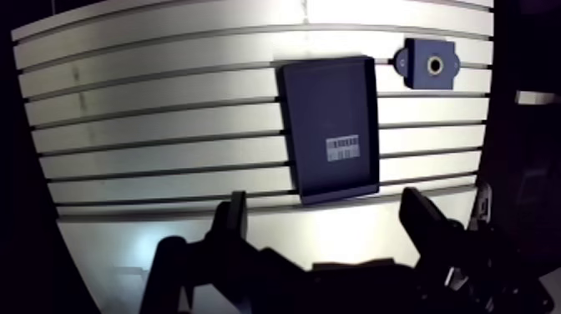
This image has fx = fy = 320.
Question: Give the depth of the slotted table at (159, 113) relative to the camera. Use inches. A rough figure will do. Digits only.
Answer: 18

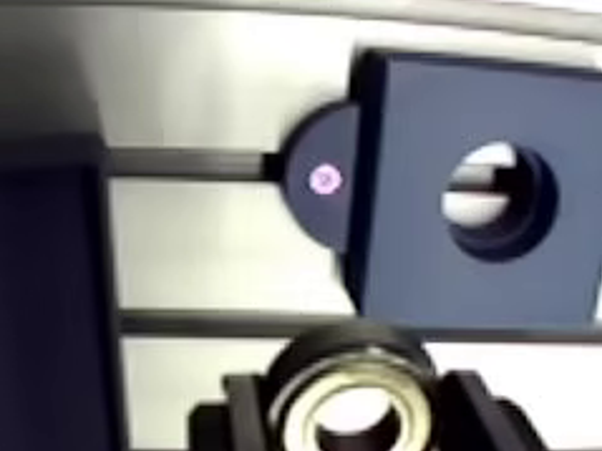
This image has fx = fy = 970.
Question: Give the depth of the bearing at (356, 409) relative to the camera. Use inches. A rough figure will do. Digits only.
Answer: 7

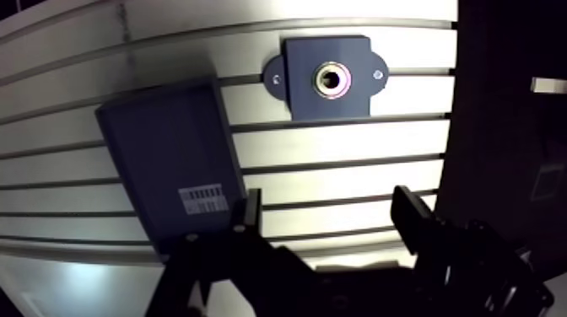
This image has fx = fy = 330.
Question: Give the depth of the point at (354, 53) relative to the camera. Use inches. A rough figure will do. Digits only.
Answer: 10

